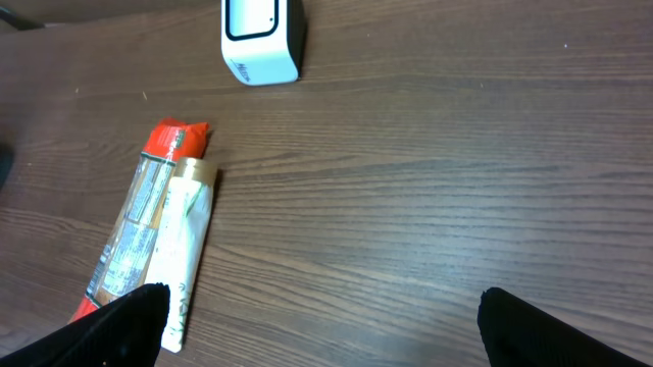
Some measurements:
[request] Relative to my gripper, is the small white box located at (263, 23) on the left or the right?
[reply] Left.
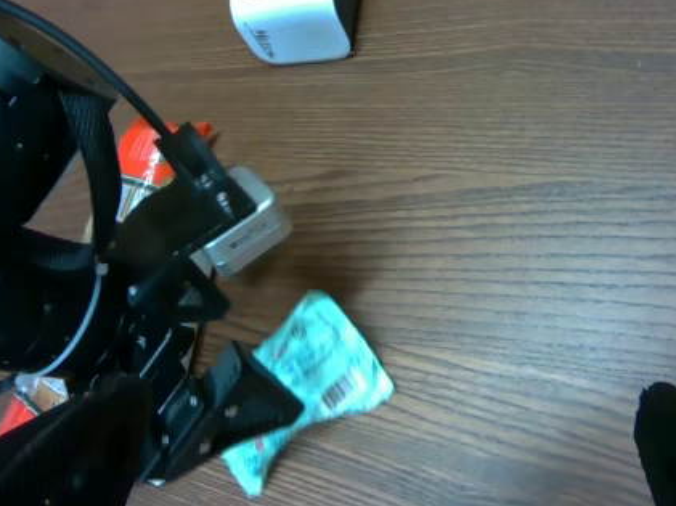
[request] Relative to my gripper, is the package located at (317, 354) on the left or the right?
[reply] Left.
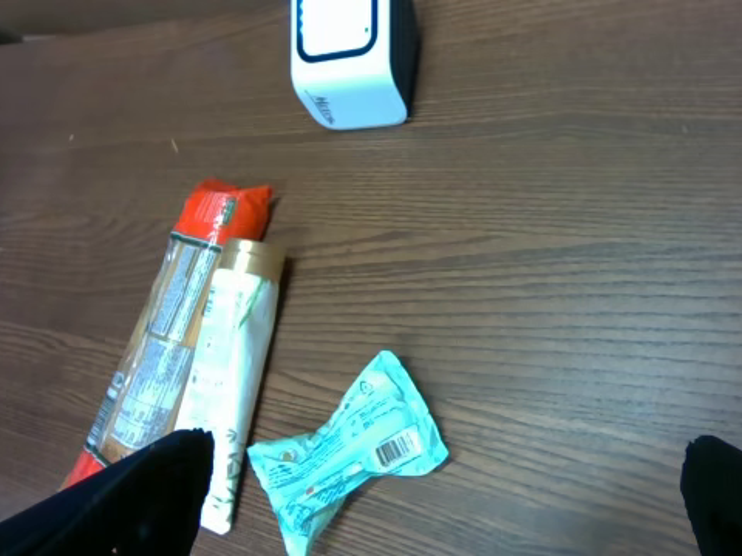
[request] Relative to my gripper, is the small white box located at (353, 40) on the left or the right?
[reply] Left.
